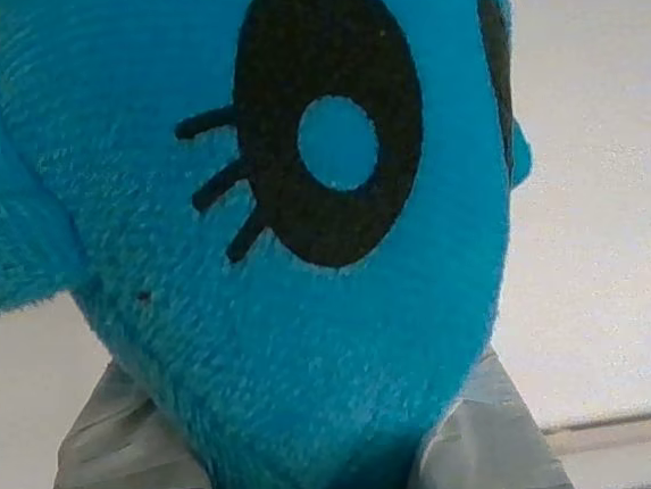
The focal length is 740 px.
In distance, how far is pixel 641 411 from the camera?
324mm

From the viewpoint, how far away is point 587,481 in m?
0.301

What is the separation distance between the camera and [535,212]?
0.358 meters

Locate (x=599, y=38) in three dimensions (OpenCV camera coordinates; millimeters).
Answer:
(144, -110, 428)

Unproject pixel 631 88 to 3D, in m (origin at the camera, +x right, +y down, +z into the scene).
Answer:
(0.156, -0.081, 0.416)

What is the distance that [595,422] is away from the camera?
31.5 centimetres

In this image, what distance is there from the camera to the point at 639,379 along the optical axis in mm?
331

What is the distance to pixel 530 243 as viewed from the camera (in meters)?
0.348

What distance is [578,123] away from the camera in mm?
394

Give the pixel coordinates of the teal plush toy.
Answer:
[276,192]

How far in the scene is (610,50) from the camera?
0.427 metres
